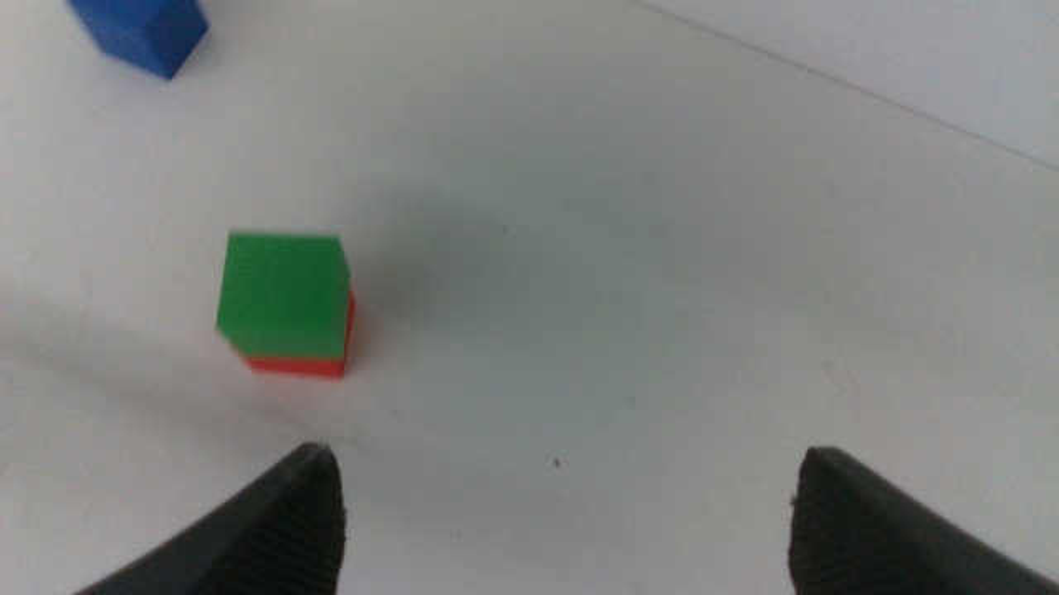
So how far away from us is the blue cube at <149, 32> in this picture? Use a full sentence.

In camera coordinates, the blue cube at <149, 32> has a depth of 46.0 cm.

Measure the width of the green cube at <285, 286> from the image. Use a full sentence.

The real-world width of the green cube at <285, 286> is close to 5.9 cm.

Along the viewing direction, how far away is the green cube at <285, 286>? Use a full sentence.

The scene depth at the green cube at <285, 286> is 35.7 cm.

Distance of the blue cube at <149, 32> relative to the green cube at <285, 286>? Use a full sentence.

The distance separating the green cube at <285, 286> and the blue cube at <149, 32> is roughly 22.1 cm.

